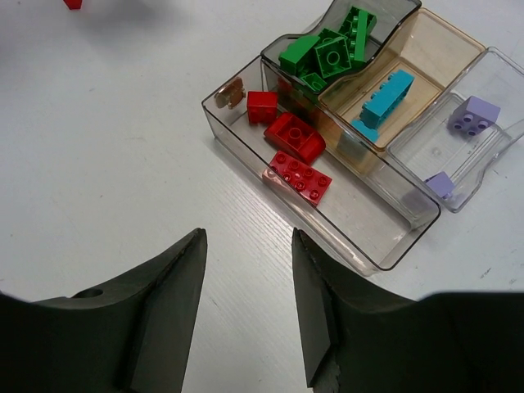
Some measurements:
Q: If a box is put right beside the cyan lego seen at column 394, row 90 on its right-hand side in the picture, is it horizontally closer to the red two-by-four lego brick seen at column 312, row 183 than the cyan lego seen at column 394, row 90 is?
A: no
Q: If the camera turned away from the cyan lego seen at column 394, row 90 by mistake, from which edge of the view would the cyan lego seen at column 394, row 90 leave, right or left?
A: right
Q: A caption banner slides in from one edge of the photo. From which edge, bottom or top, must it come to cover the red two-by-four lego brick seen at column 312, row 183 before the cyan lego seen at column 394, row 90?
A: bottom
